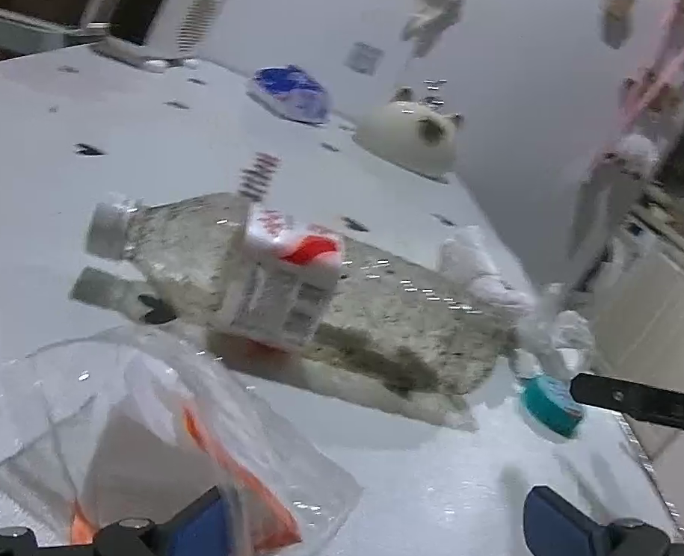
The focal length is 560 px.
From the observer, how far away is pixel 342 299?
0.881 feet

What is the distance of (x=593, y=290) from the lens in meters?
2.816

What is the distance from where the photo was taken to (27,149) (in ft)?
1.203

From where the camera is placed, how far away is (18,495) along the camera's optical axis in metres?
0.148

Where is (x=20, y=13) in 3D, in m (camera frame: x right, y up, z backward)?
(-0.523, 0.452, -0.730)

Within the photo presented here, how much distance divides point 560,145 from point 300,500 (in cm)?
106.3

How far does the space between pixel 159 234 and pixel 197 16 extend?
0.682m

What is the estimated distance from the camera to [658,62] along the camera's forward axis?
990mm

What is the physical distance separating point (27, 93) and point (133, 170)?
18.6 cm

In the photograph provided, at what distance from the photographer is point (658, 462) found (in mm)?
1911

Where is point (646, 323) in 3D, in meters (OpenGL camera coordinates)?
(1.416, -0.173, -2.330)

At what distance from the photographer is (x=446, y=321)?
11.48 inches

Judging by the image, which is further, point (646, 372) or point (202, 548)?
point (646, 372)

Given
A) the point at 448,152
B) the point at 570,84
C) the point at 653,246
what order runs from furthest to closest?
the point at 653,246
the point at 570,84
the point at 448,152

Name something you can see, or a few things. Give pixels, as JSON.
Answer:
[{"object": "clear bag", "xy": [174, 441]}, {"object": "clear plastic bottle", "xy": [309, 284]}]

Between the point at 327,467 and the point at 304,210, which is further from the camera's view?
the point at 304,210

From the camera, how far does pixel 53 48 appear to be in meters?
0.717

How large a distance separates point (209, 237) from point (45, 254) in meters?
0.098
